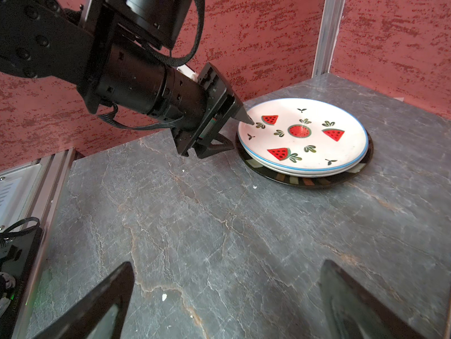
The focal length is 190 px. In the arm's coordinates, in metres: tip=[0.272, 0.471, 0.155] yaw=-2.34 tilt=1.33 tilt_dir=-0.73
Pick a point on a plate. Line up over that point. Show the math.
Plate: pixel (304, 137)
Where the gripper would land: (241, 336)
Gap right in the image ≈ 0.131 m
Gap up in the image ≈ 0.237 m
Image right, in the arm's axes = (cos(yaw), sin(yaw)) = (cos(-2.34), sin(-2.34)) = (-0.696, -0.718)
Image up, in the arm's axes = (-sin(yaw), cos(yaw)) = (0.718, -0.696)
Move = gap right × image right + gap up × image up = 0.131 × (-0.696, -0.718) + 0.237 × (0.718, -0.696) = (0.079, -0.259) m
Target = tip + move = (0.272, 0.471) + (0.079, -0.259) = (0.351, 0.212) m
Distance to move = √(0.079² + (-0.259)²) = 0.271 m
Already lined up (within 0.02 m)? 0.271 ≥ 0.02, so no
